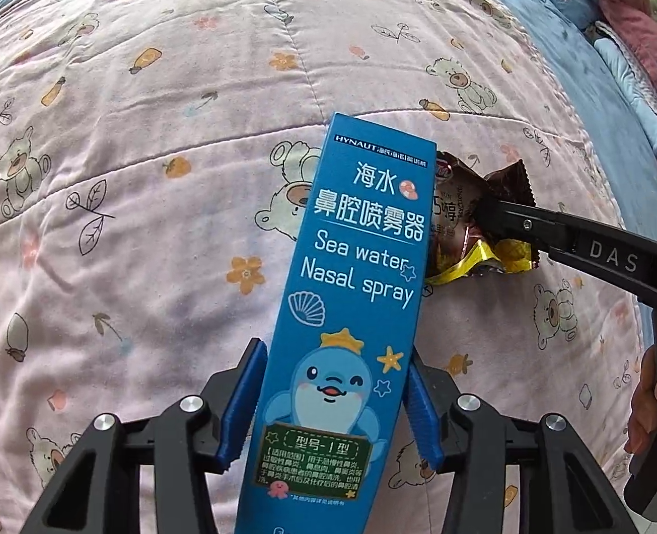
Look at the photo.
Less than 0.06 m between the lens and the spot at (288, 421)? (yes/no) No
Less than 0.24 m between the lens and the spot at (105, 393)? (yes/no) Yes
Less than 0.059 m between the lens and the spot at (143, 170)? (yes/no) No
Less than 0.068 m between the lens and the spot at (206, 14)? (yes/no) No
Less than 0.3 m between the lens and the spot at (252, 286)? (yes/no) Yes
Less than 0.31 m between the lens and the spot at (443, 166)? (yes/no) Yes
